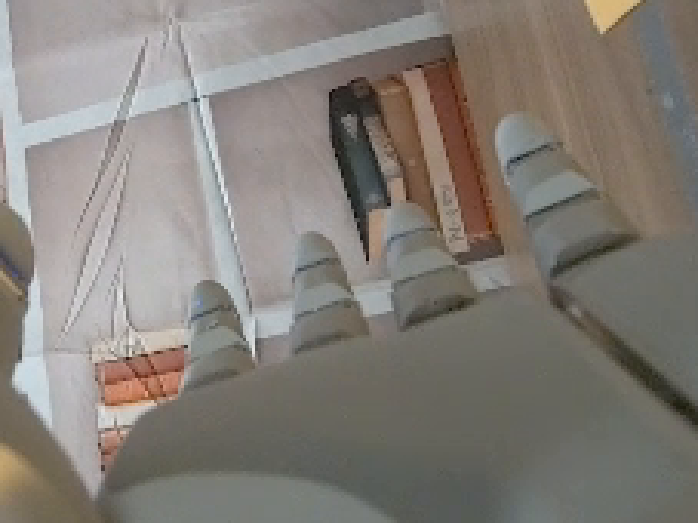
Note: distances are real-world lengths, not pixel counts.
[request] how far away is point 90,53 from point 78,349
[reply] I'd say 210 millimeters.
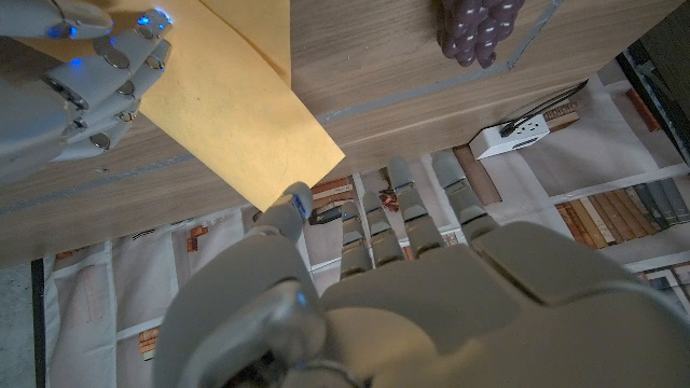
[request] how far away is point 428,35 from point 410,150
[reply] I'd say 298 millimeters.
